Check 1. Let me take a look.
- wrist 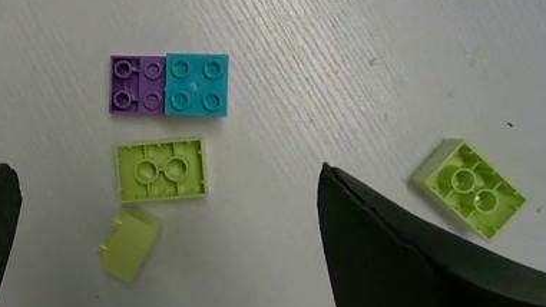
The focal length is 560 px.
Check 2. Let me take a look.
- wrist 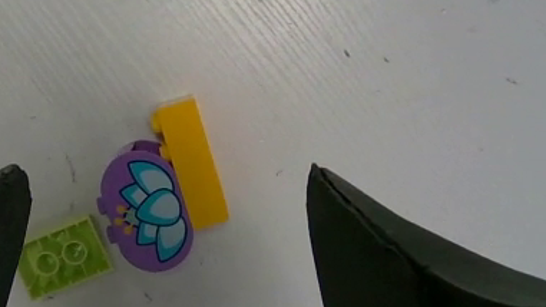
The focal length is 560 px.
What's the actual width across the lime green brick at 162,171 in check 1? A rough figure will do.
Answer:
3 centimetres
